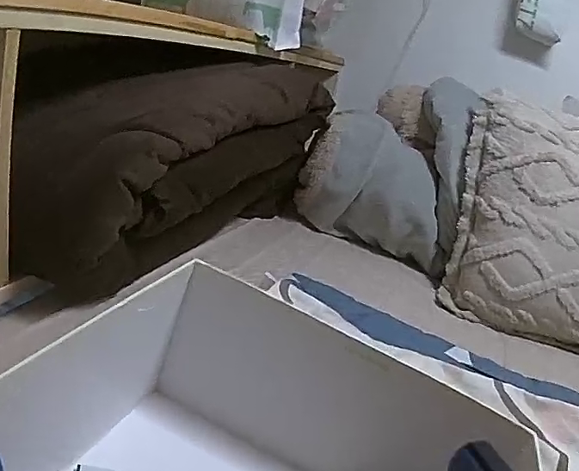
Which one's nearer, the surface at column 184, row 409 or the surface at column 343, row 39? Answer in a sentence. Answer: It's the surface at column 184, row 409.
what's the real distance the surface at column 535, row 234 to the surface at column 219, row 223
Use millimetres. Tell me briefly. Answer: 486 mm
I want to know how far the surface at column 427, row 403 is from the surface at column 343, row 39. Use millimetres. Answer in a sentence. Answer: That's roughly 1152 mm.
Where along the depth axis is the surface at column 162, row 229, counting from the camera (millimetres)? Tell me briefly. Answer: Approximately 562 mm.
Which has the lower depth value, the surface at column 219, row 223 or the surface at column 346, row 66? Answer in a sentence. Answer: The surface at column 219, row 223 is closer.
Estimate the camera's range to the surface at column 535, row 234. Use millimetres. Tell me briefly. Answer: Around 765 mm.
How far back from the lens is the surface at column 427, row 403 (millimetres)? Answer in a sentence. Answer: It's about 320 mm away.
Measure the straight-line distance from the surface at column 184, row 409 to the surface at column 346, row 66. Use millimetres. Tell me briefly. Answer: 1118 mm or so.
